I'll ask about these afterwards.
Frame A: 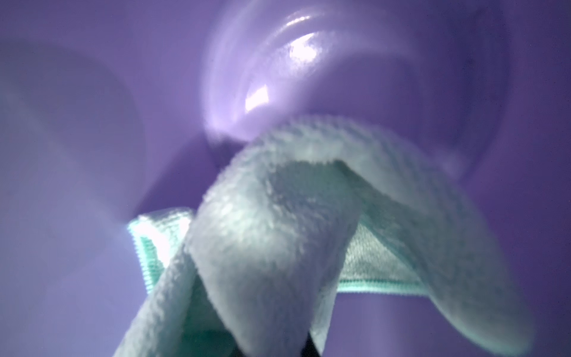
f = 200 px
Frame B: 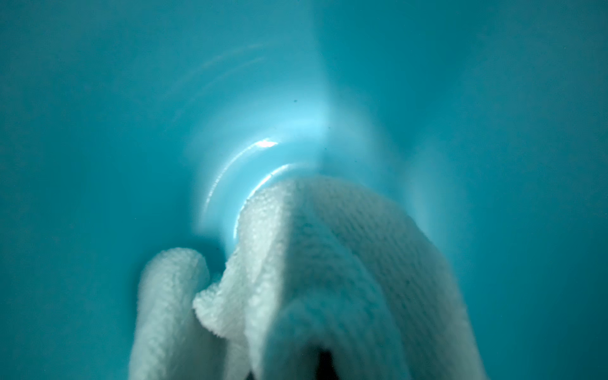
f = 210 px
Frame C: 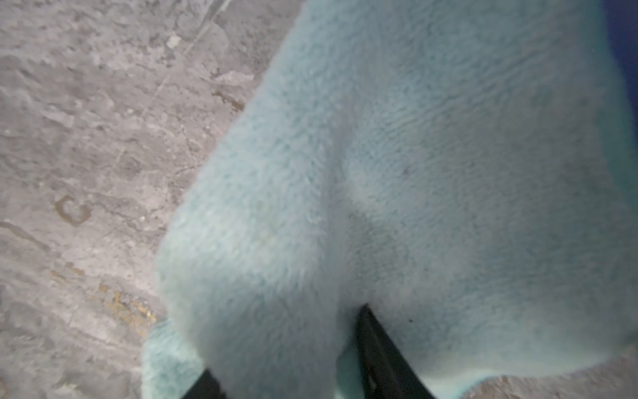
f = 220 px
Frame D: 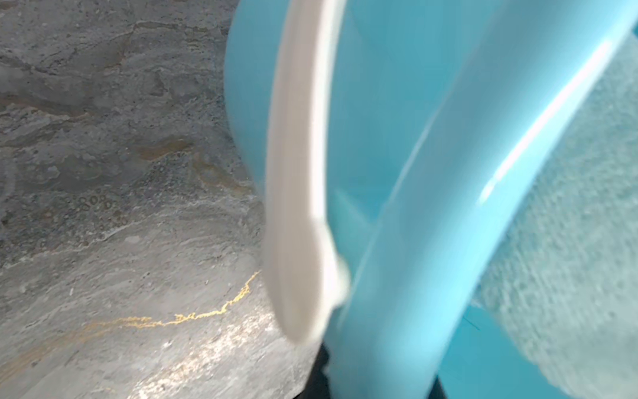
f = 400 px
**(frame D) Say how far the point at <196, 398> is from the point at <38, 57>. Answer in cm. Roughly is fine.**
18

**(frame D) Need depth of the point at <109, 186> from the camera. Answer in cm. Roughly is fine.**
22

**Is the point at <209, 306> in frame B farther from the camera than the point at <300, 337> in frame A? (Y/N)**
Y

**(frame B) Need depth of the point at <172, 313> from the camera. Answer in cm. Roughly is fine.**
10

